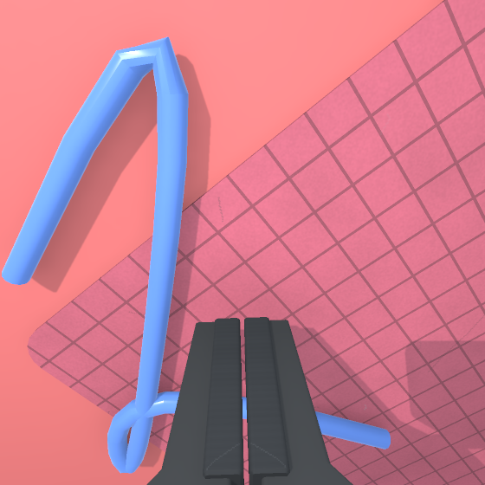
* **remaining end effector advance to the surface at 462,378:** 1.3 cm
* **remaining end effector advance to the surface at 344,80:** 1.6 cm
* **remaining end effector advance to the surface at 131,307:** 1.2 cm
* **Vertical fingertip aim correction toward the surface at 344,80 (wrist cam):** Up
* **the surface at 131,307 left or right of hand:** Left
* **the surface at 344,80 L/R of the fingertips:** Right
* **gripper line-up move for the surface at 462,378:** Right: 7.9 cm, down: 3.0 cm
